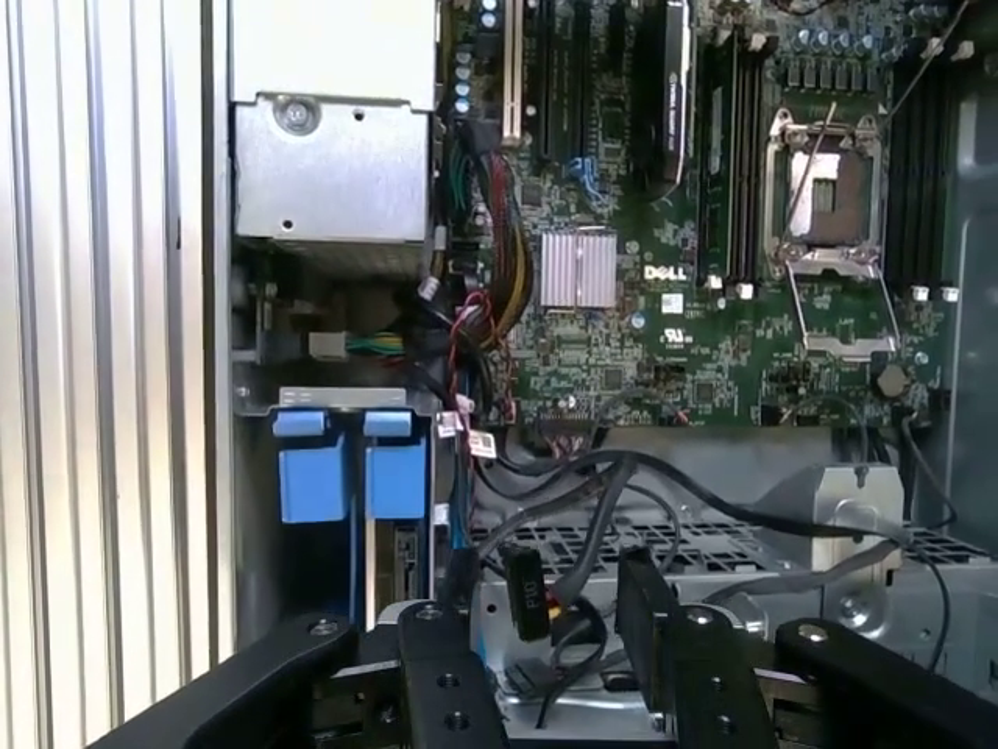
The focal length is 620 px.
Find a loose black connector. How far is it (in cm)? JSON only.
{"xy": [527, 599], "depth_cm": 16.6}
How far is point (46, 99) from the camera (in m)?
0.339
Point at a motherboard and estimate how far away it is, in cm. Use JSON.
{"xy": [671, 281], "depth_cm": 37.0}
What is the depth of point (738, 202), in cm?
35.9
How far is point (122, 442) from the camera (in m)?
0.355
